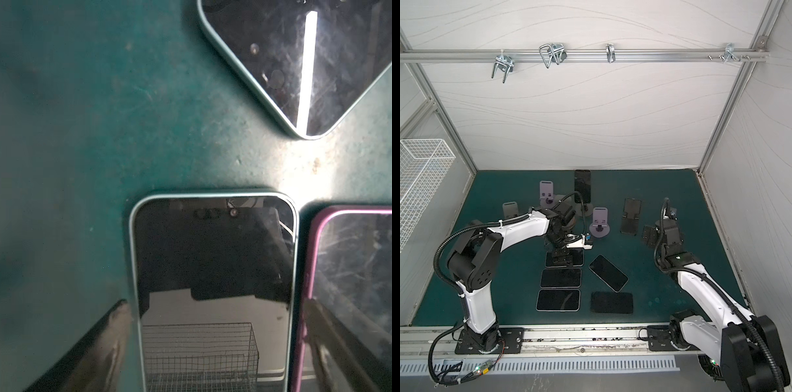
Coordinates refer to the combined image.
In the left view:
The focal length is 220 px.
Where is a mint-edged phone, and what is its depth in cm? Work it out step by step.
Pixel: (213, 272)
Endpoints: (134, 292), (292, 292)
Apparent span = 292 - 134 = 158 px
Actual span ≈ 7.6 cm
Distance from the camera = focal length * actual span / apparent span = 220 * 7.6 / 158 = 10.6 cm
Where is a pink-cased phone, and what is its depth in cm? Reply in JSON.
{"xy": [382, 288], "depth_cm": 11.0}
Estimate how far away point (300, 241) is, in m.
0.110
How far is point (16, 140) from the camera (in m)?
0.090
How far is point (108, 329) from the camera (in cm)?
7.5
